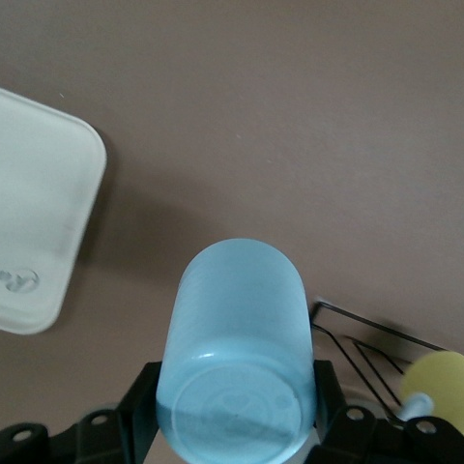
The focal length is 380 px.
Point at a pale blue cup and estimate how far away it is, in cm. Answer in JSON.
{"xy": [237, 389], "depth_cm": 12.7}
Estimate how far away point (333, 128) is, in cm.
37.9
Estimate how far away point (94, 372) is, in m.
0.40
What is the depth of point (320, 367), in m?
0.15
